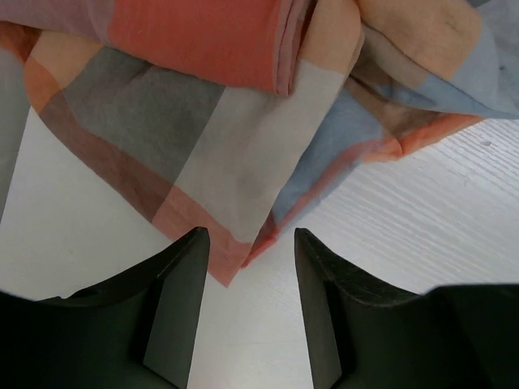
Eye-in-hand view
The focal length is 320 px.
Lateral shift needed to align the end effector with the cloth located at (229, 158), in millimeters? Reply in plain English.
Laterally, the cloth located at (229, 158) lies away from the gripper tips by 10 mm left.
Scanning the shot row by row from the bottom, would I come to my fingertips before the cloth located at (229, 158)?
Yes.
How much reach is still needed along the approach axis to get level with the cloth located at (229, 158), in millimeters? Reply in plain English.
The axial distance from the jaws to the cloth located at (229, 158) is 36 mm.
